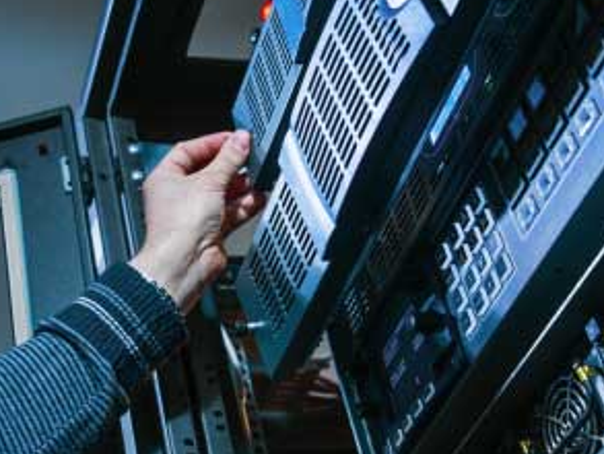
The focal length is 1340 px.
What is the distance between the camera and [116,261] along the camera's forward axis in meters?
1.47

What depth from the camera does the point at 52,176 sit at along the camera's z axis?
5.10 feet

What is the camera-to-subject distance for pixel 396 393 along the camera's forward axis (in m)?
1.29

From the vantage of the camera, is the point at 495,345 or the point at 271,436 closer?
the point at 495,345

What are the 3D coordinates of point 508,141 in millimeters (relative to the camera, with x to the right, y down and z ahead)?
(159, -66, 1046)

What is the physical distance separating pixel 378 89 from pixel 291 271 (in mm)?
327

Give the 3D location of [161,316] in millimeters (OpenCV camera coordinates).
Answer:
(-142, 91, 1355)

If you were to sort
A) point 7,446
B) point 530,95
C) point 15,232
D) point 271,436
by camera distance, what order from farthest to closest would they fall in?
point 271,436
point 15,232
point 7,446
point 530,95

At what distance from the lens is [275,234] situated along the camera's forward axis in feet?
4.52

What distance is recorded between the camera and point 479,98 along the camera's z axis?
3.49ft

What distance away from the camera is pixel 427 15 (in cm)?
99

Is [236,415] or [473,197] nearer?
[473,197]

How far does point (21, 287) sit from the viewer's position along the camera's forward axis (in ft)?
4.93

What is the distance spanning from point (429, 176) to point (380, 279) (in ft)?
0.55

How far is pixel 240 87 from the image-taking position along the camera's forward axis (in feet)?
5.16

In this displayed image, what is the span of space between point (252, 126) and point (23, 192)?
32 cm

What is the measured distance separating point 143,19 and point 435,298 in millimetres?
566

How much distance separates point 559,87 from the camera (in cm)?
97

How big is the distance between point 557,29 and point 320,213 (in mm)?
349

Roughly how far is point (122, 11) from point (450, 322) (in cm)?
64

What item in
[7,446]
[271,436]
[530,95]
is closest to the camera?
[530,95]

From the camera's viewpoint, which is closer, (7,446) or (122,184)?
(7,446)

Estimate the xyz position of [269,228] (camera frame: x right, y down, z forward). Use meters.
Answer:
(-0.03, 0.00, 1.40)
